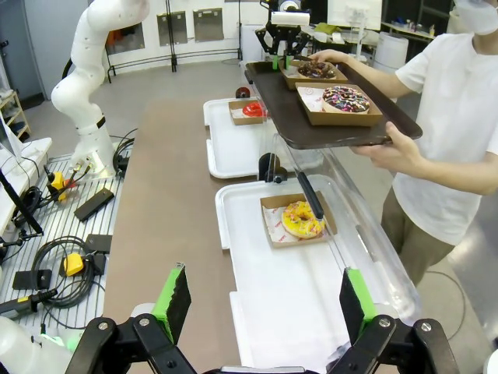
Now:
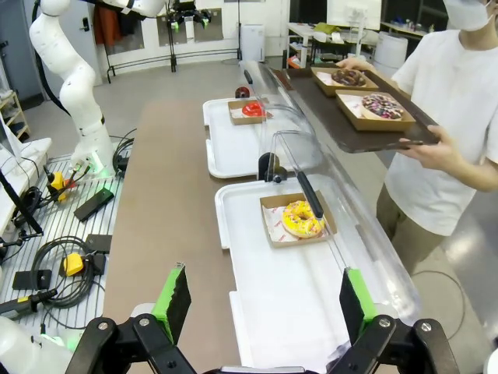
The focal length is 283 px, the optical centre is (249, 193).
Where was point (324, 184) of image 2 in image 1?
[325, 184]
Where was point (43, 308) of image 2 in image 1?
[44, 308]
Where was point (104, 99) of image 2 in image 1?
[105, 99]
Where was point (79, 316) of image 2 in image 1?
[79, 316]
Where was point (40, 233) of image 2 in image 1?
[40, 233]
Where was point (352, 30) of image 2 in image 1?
[352, 30]
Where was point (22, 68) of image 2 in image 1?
[22, 67]
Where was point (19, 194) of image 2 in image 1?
[19, 194]
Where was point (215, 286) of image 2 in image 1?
[215, 286]
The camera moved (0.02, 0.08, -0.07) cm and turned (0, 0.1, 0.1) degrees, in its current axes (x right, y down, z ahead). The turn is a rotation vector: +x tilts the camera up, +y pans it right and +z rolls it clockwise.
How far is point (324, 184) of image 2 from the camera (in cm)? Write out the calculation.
In image 1: (325, 184)
Lens distortion: small
Without the rotation = (325, 184) rotated by (0, -0.1, -0.1) degrees = (324, 184)
Shift in x = 324 - 324 = 0 px, too small to triangulate
Depth by eye ≈ 52.8 cm
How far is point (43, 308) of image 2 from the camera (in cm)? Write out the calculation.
In image 1: (44, 308)
Lens distortion: too large to triangulate
Depth by eye ≈ 57.8 cm
